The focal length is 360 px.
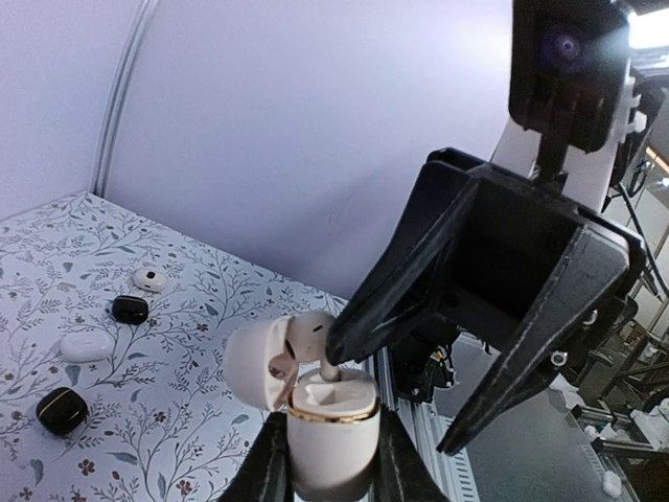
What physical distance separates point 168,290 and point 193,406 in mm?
234

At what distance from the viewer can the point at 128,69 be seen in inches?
25.61

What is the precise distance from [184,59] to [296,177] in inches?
14.34

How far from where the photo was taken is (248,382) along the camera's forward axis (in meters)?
0.07

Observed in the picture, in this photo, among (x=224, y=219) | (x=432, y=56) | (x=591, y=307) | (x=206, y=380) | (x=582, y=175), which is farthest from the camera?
(x=224, y=219)

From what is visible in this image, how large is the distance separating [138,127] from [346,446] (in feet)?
2.77

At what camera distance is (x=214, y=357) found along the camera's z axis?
450 mm

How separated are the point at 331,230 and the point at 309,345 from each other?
664 mm

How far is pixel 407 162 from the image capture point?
69.5cm

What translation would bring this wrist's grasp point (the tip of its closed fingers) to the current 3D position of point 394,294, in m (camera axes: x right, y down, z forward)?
(0.017, -0.038, 0.005)

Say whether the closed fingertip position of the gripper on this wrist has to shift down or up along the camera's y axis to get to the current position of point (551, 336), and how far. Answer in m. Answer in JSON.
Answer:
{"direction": "up", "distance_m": 0.028}

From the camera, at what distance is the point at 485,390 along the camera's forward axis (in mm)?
74

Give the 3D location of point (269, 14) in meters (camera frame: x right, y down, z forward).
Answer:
(-0.126, -0.469, 0.612)

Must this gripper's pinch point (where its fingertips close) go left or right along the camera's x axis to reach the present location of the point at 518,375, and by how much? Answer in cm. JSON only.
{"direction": "right", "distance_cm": 4.5}

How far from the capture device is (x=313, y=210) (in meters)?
0.74

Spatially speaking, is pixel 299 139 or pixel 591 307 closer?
pixel 591 307

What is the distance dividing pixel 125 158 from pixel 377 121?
584 mm

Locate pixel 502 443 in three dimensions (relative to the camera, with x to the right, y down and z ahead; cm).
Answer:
(28.2, 32.7, 48.0)

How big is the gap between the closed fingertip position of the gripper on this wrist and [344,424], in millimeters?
31

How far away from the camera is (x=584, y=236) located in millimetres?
93

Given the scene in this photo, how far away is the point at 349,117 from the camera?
674 millimetres

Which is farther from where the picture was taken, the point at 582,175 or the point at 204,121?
the point at 204,121

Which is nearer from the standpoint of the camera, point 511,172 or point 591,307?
point 591,307

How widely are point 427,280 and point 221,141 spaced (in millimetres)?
680

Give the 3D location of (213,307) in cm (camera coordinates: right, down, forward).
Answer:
(-18.9, 10.0, 54.9)

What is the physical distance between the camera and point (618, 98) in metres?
0.07

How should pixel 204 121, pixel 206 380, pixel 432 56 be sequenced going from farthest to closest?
pixel 204 121 → pixel 432 56 → pixel 206 380
